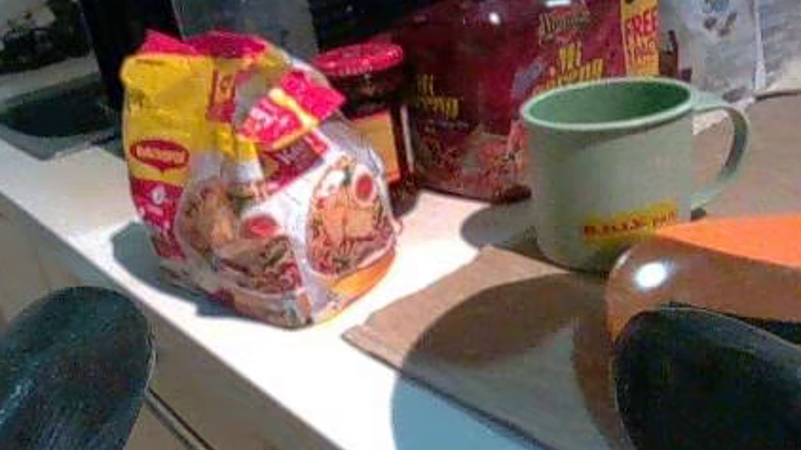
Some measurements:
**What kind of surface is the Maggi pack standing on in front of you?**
It is standing on a white countertop or table.

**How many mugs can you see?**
I can see one mug.

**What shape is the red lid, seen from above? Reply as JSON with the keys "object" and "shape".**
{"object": "red lid", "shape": "round"}

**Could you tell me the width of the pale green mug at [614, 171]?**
Around 113 millimetres across.

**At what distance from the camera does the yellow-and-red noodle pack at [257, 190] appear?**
It's 364 millimetres away.

